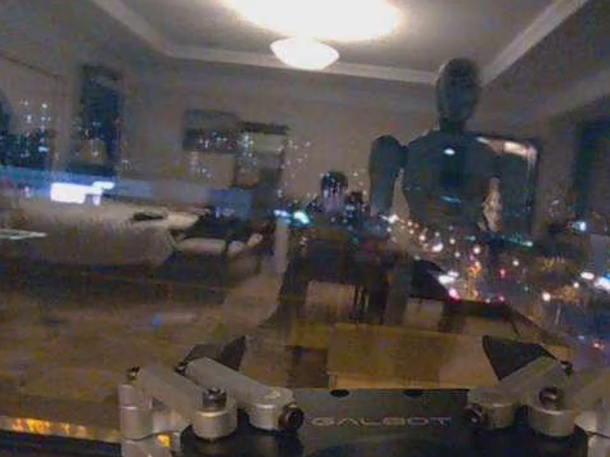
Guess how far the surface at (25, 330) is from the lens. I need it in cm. 80.9 cm.
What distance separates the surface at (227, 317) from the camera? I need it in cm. It's roughly 79.0 cm from the lens.
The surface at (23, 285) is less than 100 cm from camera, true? Yes.
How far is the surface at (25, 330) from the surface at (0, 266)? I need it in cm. I get 10.5 cm.
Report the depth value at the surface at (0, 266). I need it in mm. It's roughly 793 mm from the lens.
